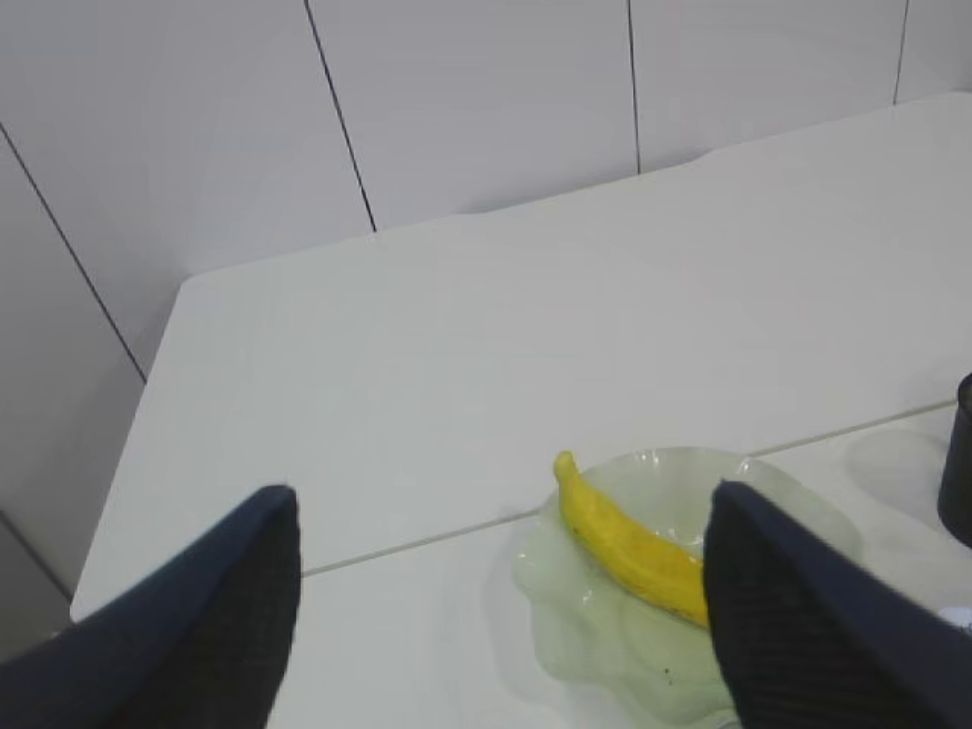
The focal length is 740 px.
How far is the banana at (649, 565) displaced sideways from the gripper fingers?
A) 104 mm left
B) 104 mm right
B)
How far the fingers are from the pale green plate at (596, 634)?
A) 200 mm
B) 874 mm
C) 418 mm
C)
How far must the end effector move forward until its tips are level with the banana at (649, 565)?
A) 141 mm
B) 94 mm
C) 211 mm
D) 316 mm
D)
up or down in the cam view to aim at the banana at (649, 565)
A) up
B) down
B)
